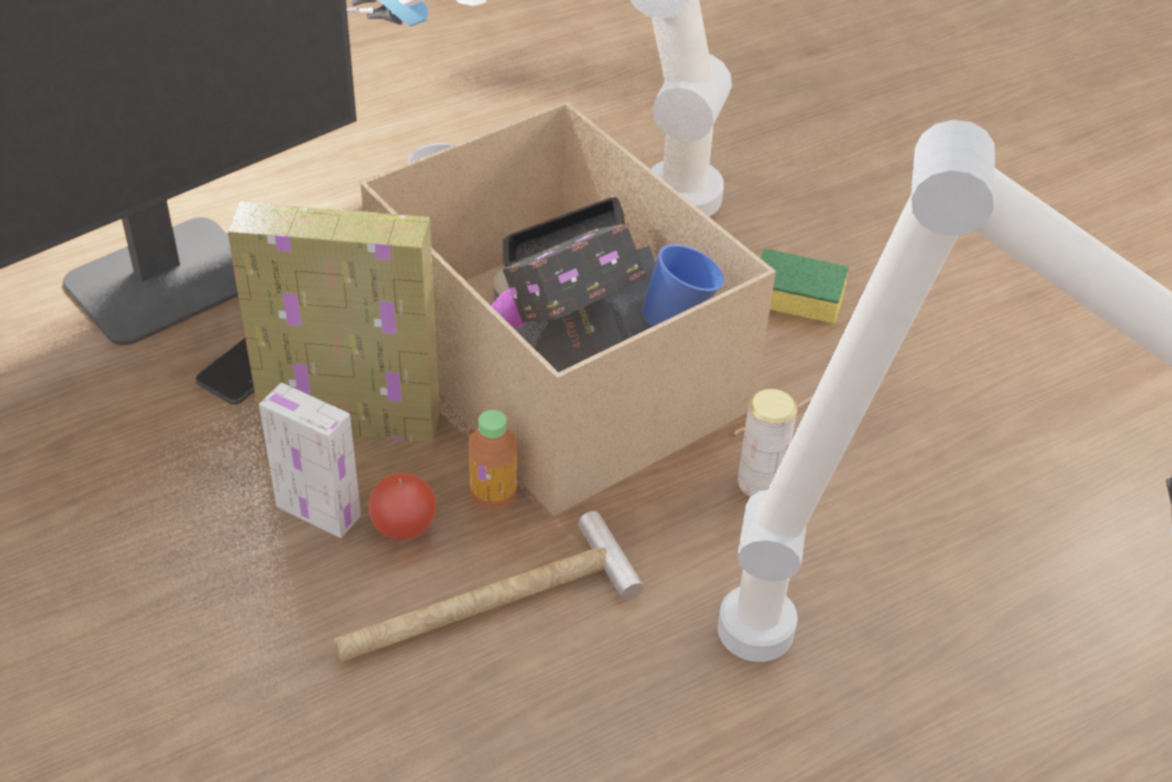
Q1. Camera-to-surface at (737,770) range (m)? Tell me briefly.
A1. About 1.51 metres.

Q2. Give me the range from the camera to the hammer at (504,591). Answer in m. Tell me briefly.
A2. Close to 1.63 metres.

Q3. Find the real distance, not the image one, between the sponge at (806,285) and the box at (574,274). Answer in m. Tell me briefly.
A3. Somewhere around 0.41 metres.

